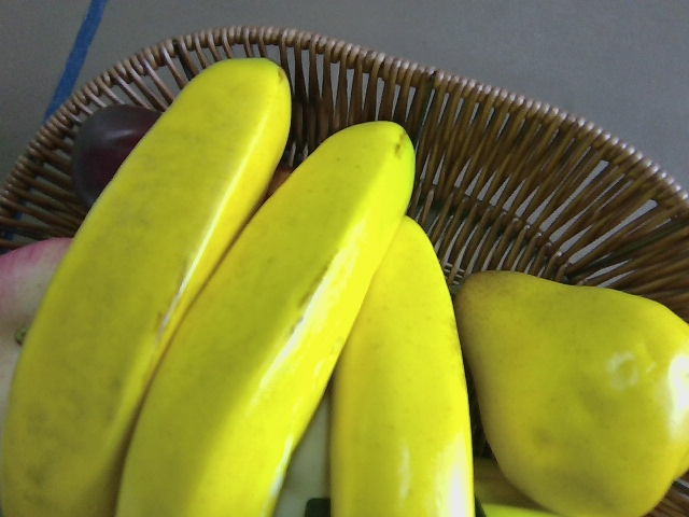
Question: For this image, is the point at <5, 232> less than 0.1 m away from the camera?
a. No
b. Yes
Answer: a

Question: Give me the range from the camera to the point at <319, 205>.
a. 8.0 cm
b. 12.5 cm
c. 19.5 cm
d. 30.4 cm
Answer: b

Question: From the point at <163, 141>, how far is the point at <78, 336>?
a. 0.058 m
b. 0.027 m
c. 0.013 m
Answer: a

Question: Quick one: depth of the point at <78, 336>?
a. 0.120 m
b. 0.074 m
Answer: a

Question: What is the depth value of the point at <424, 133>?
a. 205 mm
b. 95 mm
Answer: a

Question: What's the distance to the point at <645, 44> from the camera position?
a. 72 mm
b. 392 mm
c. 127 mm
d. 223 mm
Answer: d

